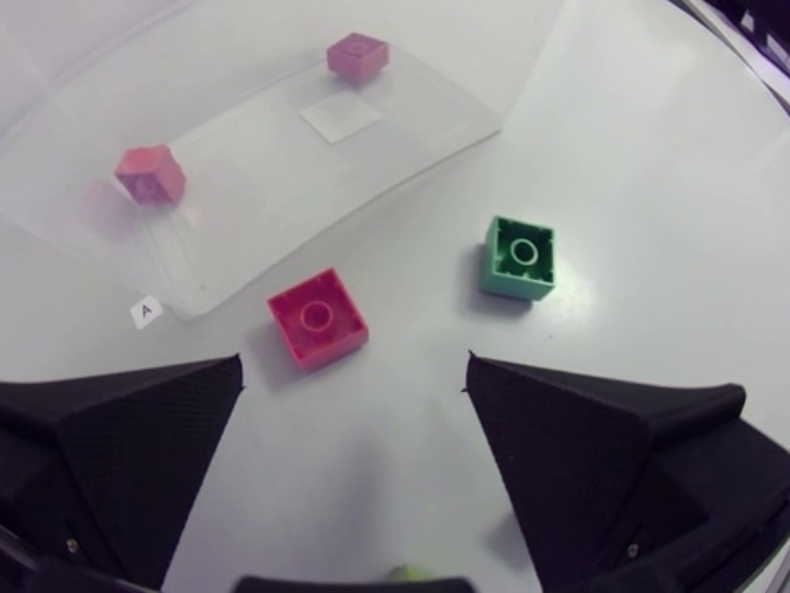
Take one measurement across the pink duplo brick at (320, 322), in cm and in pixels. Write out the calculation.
Physical span ≈ 3.5 cm
Opposite edges: (300, 283), (337, 356)
Span in pixels = √((337 - 300)² + (356 - 283)²) = 82 px
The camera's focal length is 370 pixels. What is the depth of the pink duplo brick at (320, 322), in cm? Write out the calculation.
Depth = focal length · physical span / span in pixels = 370 · 3.5 / 82 = 15.8 cm
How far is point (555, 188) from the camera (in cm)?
19.8
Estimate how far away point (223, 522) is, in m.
0.133
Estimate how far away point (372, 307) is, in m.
0.174
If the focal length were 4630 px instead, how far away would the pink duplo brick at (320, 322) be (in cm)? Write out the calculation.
Depth = focal length · physical span / span in pixels = 4630 · 3.5 / 82 = 197.6 cm
